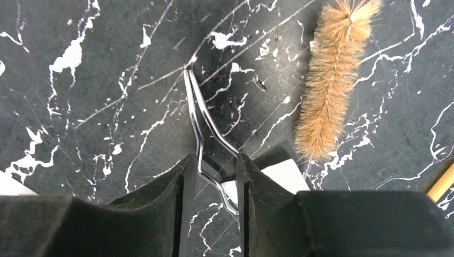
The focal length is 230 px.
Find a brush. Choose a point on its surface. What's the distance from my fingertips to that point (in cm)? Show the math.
Where the fingertips would meet: pixel (215, 158), depth ≈ 14.9 cm
Brush: pixel (344, 29), depth ≈ 11.3 cm
Forward = object depth - fingertip depth = 11.3 - 14.9 = -3.6 cm
Right of the fingertips ≈ 6.5 cm
Down from the fingertips ≈ -6.7 cm
Straight-line distance = sqrt(forward^2 + right^2 + down^2) = sqrt((-3.6)^2 + 6.5^2 + (-6.7)^2) = 10.0 cm
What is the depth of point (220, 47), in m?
0.14
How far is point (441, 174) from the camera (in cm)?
16.8
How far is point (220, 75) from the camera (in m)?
0.15
